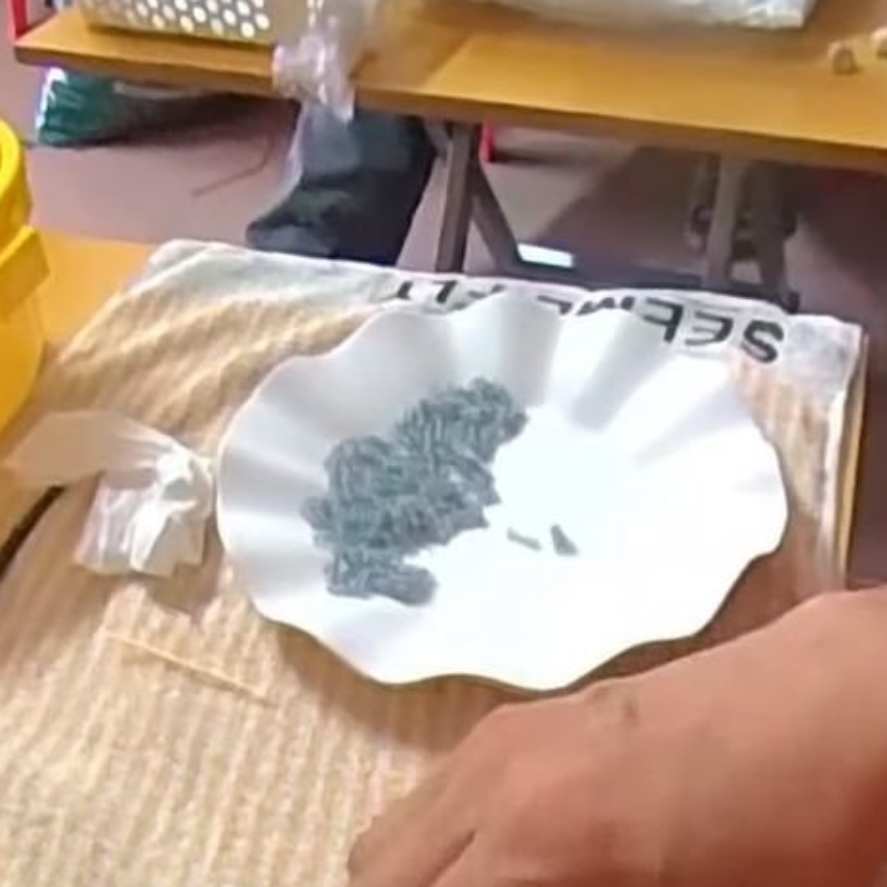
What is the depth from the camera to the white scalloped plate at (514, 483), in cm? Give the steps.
Edge pixels: (218, 490), (785, 490)
Physical span across the view ≈ 20.0 cm
Apparent span = 785 - 218 = 567 px
Focal length ≈ 1330 px
Depth = focal length · physical span / apparent span = 1330 · 20.0 / 567 = 46.9 cm
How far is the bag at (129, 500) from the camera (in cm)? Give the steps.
Edge pixels: (6, 465), (211, 467)
Physical span across the view ≈ 7.2 cm
Apparent span = √((211 - 6)² + (467 - 465)²) = 205 px
Depth = focal length · physical span / apparent span = 1330 · 7.2 / 205 = 46.7 cm
